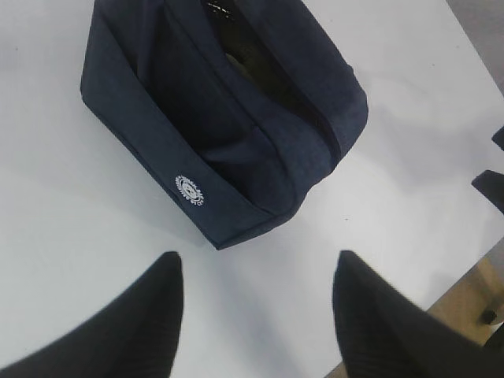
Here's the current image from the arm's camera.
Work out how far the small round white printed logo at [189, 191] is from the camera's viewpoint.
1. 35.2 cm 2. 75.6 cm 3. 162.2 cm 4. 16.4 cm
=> 1
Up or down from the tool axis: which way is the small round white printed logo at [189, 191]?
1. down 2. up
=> 1
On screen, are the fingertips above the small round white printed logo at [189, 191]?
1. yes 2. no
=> 2
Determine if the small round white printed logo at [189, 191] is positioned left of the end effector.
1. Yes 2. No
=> 1
